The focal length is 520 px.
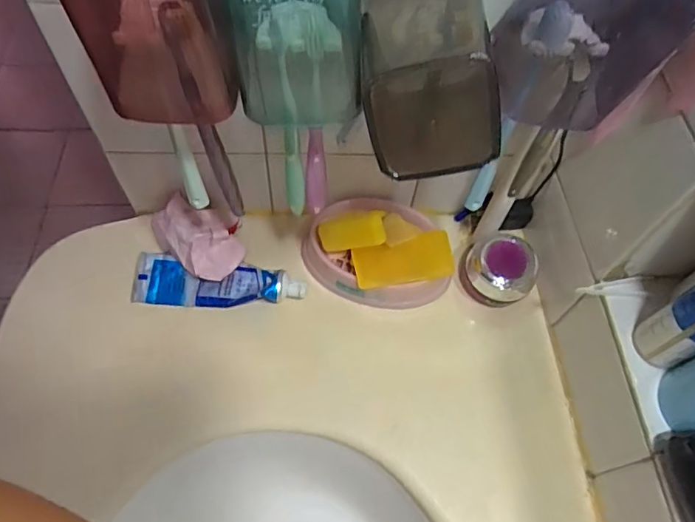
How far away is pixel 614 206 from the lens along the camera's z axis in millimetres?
495

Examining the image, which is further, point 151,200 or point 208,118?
point 151,200

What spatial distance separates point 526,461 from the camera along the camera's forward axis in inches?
18.35

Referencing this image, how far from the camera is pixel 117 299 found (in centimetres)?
52.0

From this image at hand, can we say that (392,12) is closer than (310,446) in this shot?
Yes

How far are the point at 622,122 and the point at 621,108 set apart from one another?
0.043 ft

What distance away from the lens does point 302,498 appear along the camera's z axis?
538 mm

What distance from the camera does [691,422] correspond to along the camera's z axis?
0.366 m

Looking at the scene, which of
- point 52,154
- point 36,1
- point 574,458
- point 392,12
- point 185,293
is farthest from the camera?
point 52,154

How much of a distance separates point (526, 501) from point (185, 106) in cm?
41.7

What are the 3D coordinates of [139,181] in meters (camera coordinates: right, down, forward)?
(-0.211, -0.081, 0.531)

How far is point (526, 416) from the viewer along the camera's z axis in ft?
1.570

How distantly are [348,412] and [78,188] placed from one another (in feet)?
4.340

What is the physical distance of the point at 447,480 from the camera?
0.463 meters

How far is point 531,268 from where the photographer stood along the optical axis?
50.0 centimetres

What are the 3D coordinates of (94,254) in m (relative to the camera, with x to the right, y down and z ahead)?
(-0.259, -0.006, 0.536)

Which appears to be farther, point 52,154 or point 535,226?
point 52,154

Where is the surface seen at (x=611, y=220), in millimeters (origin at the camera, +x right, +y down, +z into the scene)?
(252, -38, 500)

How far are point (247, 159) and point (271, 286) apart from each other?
0.143m

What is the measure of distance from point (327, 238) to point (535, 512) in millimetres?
305

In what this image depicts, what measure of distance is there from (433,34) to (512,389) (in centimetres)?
33.7

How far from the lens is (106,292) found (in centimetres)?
52.0

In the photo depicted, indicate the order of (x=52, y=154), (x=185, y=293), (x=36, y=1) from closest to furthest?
(x=36, y=1) → (x=185, y=293) → (x=52, y=154)
